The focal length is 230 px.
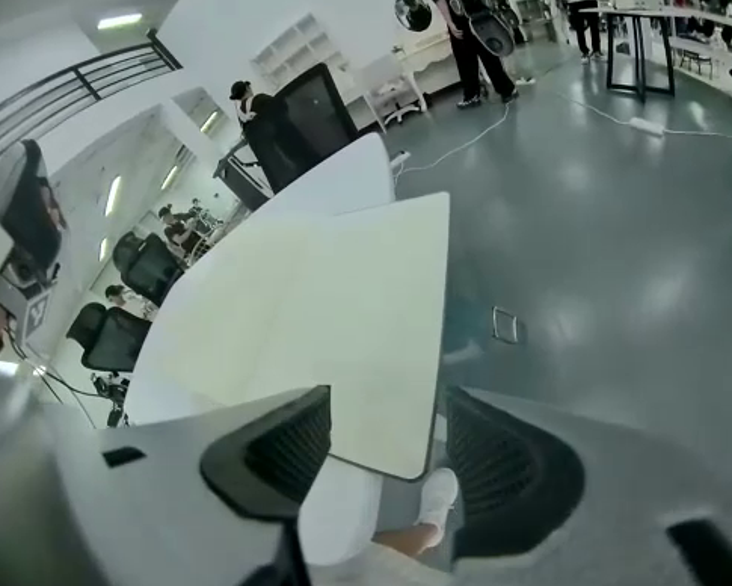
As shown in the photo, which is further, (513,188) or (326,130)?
(513,188)

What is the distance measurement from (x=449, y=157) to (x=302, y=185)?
62.42 inches

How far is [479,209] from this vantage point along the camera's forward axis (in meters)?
1.144

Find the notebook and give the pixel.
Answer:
(353, 290)

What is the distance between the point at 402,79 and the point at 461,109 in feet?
3.415

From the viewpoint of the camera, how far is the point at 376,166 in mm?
314

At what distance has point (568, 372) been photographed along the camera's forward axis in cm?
58.1

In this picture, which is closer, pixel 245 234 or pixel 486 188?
pixel 245 234

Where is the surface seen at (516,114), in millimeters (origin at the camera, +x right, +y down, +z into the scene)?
(1305, -1567, 1393)

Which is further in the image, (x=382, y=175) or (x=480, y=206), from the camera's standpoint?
(x=480, y=206)

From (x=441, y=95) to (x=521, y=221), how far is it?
295.0 cm

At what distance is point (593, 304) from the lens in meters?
0.607

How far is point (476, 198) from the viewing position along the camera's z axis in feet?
3.917

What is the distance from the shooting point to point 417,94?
7.642ft

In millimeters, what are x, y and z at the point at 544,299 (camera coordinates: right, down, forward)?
(694, 37, 739)

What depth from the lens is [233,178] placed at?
2574mm

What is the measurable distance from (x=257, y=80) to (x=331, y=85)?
10.764 feet

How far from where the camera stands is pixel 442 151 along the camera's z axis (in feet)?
5.399
